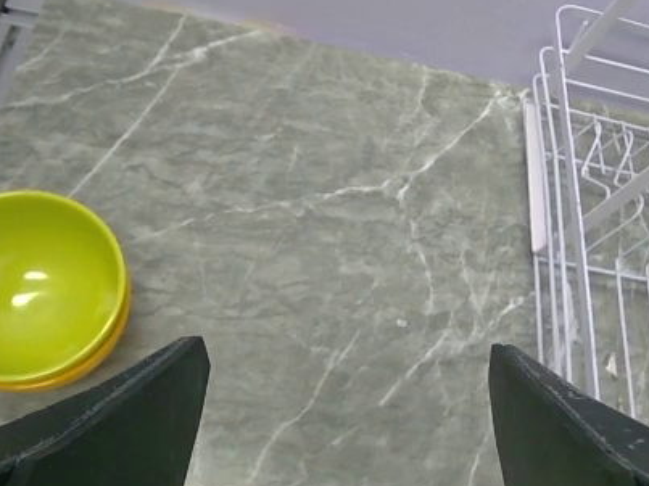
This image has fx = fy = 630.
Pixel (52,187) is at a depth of 483 mm.
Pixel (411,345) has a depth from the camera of 467 mm.
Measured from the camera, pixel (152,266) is 464 mm away.
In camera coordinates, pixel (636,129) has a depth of 617 mm.
